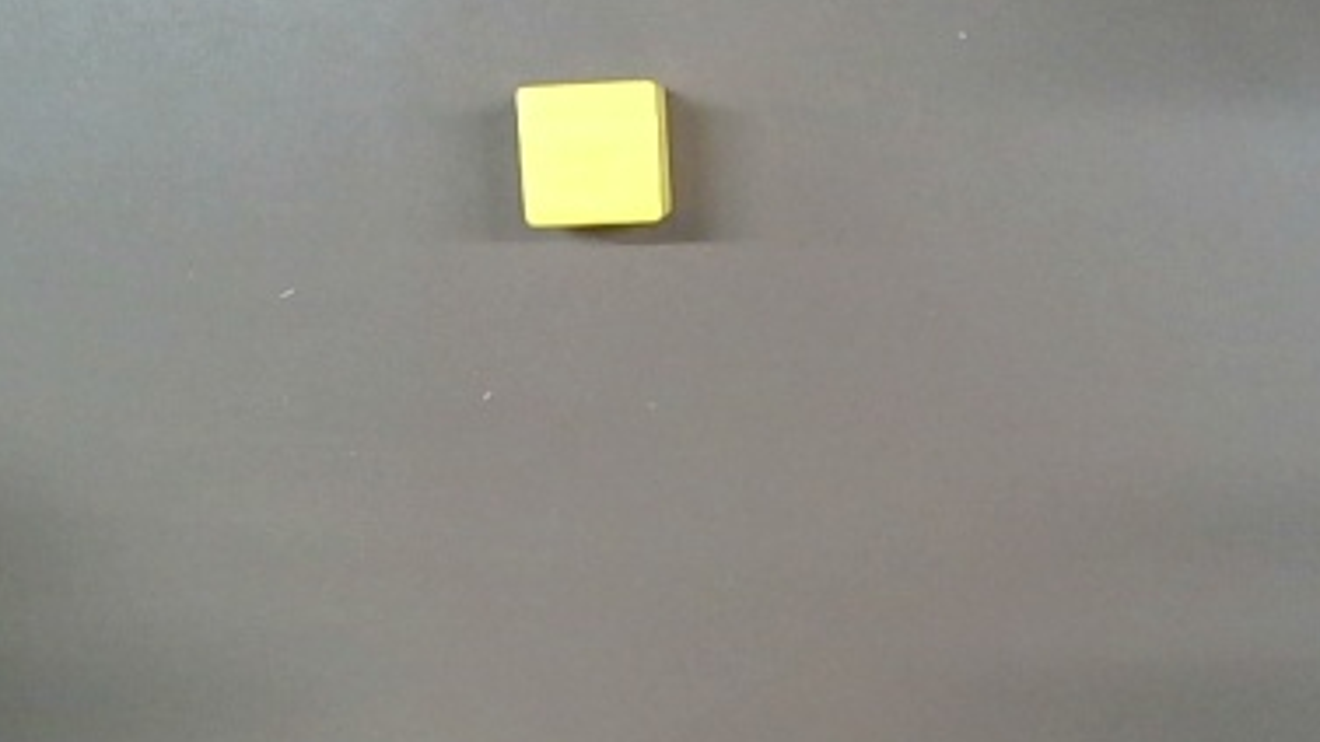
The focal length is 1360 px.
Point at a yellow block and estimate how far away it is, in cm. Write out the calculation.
Pixel: (593, 138)
Opposite edges: (524, 157), (667, 151)
Apparent span = √((667 − 524)² + (157 − 151)²) = 143 px
Actual span ≈ 5.1 cm
Depth = focal length × actual span ÷ apparent span = 1360 × 5.1 ÷ 143 = 48.5 cm
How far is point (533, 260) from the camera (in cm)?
53.9
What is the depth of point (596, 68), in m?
0.521
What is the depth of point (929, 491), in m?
0.554
